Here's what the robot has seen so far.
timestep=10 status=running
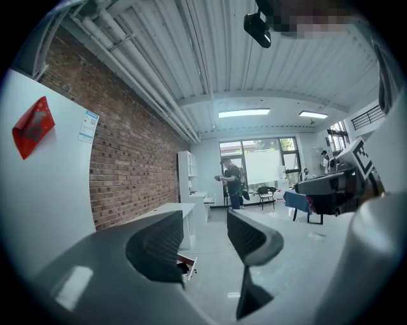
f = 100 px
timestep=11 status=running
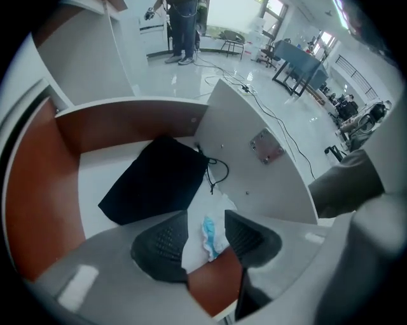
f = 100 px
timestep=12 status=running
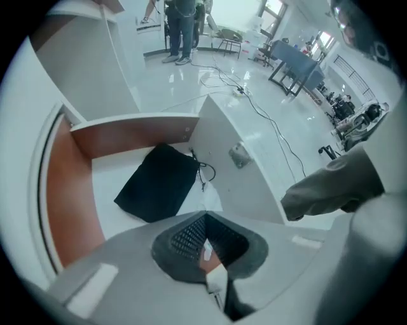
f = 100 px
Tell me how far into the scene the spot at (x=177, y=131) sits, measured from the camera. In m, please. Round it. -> 0.2
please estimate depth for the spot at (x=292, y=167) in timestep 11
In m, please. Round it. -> 0.1
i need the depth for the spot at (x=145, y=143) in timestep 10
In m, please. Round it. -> 1.3
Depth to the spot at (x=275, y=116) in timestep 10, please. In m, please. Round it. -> 2.4
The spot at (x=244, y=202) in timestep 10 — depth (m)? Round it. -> 3.1
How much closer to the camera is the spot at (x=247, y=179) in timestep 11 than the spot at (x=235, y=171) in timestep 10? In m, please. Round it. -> 2.0
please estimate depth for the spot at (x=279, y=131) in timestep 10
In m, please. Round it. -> 3.1
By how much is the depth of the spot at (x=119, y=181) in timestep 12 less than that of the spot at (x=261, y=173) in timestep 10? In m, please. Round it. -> 3.2
